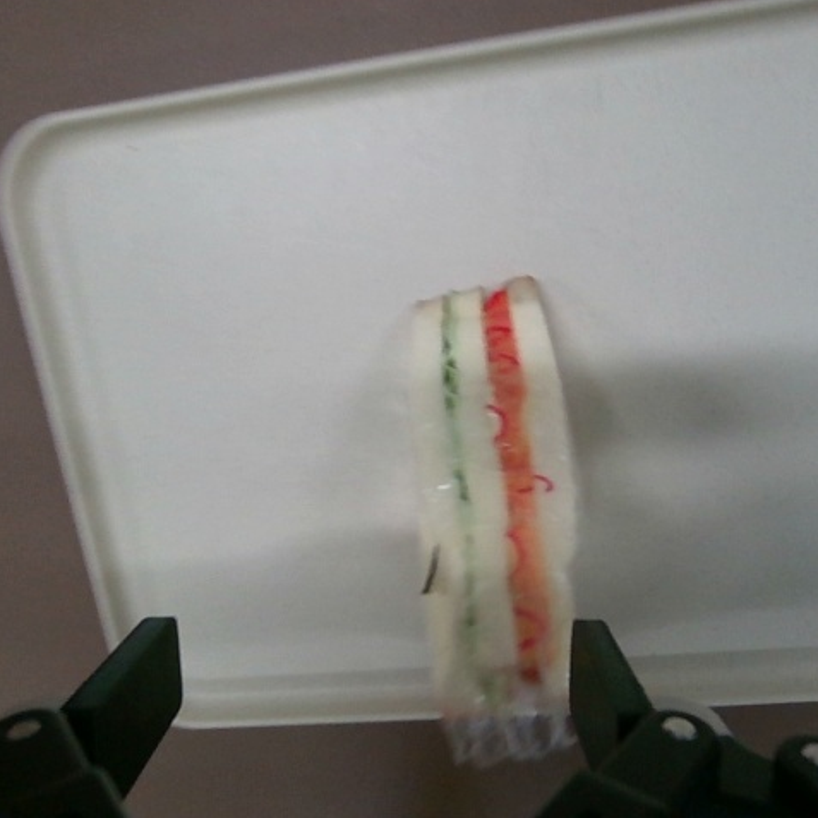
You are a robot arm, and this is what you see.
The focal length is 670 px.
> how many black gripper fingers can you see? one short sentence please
there are two black gripper fingers.
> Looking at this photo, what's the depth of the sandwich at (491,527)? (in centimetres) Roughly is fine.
Approximately 19 centimeters.
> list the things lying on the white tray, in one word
sandwich
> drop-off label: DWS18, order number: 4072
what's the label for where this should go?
it should go to DWS18
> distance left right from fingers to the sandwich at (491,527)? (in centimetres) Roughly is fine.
3 centimeters to the right.
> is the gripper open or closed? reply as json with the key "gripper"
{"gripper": "open"}
